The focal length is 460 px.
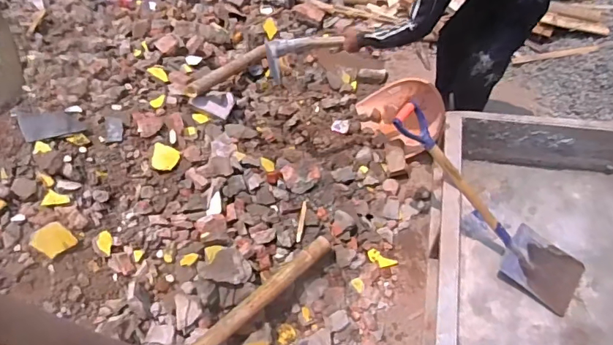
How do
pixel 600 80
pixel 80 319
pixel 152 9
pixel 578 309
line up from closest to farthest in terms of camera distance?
pixel 80 319
pixel 578 309
pixel 600 80
pixel 152 9

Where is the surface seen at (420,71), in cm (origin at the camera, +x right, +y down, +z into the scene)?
(58.0, -51.0, 232.3)

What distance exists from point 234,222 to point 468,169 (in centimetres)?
104.4

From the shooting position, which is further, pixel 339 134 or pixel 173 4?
pixel 173 4

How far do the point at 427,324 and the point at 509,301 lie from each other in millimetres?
330

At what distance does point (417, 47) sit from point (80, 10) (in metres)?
1.665

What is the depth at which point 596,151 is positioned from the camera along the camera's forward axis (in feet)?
5.901

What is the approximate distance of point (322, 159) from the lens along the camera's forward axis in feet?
6.767

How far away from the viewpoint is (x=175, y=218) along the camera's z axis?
65.80 inches

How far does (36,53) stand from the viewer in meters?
1.828

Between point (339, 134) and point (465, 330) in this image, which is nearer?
point (465, 330)

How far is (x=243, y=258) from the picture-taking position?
1676 millimetres

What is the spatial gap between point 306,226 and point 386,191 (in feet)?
1.435

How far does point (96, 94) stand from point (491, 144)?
1.593 meters

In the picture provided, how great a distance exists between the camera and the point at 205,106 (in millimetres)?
1882

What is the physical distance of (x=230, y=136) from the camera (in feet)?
6.123

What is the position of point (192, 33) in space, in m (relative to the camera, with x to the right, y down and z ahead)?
(-0.545, -0.665, 2.198)

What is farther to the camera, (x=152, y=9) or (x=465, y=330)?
(x=152, y=9)

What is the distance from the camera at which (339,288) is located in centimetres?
175.4

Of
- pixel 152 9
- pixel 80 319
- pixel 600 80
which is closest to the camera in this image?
pixel 80 319

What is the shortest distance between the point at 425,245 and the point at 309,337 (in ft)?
1.959

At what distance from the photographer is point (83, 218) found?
154.6 cm

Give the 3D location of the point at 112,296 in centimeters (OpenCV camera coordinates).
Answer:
(-63.6, 40.6, 150.2)
